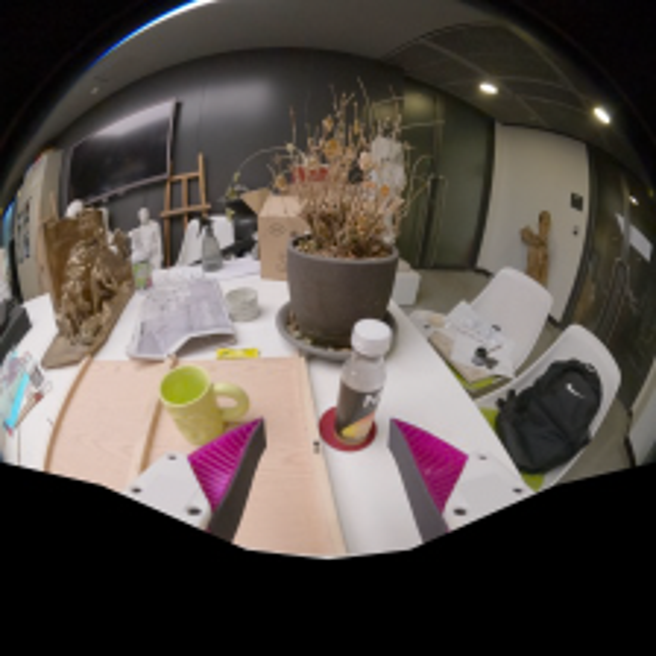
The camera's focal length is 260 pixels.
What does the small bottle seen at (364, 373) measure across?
Something like 44 mm.

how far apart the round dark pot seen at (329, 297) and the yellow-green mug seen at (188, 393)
About 287 mm, straight-line.

